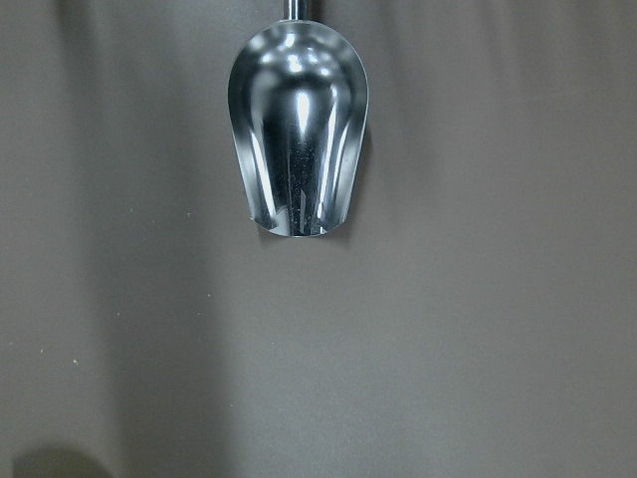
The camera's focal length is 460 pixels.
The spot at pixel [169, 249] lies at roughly 350 mm from the camera.
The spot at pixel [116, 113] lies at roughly 348 mm from the camera.
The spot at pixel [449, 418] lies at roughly 357 mm from the camera.
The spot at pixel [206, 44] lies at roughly 348 mm from the camera.
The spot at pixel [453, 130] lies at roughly 352 mm from the camera.
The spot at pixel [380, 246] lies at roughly 353 mm from the camera.
